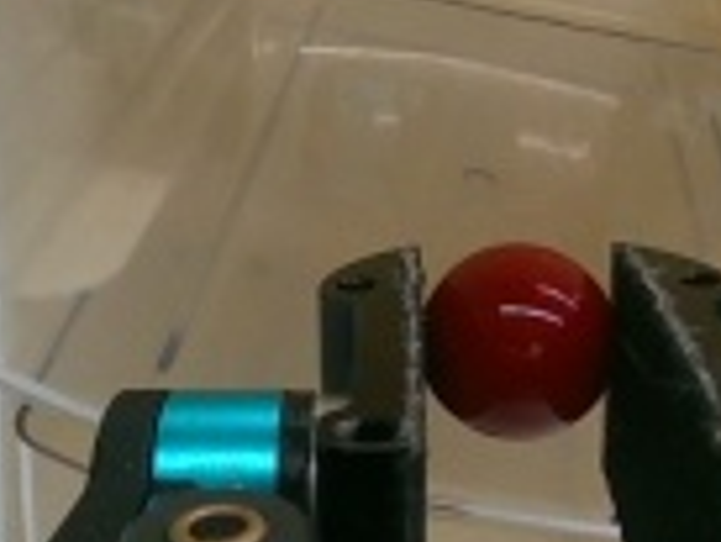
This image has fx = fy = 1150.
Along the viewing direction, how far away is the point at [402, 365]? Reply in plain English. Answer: 3.5 inches from the camera.
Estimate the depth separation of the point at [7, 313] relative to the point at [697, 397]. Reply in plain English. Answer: About 2.6 inches.
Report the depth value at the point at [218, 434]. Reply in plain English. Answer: About 3.3 inches.
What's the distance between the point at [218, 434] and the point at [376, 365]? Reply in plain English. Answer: 0.5 inches or so.
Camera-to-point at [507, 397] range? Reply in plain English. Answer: It's about 4.5 inches away.
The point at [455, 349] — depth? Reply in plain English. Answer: The point at [455, 349] sits about 4.6 inches away.
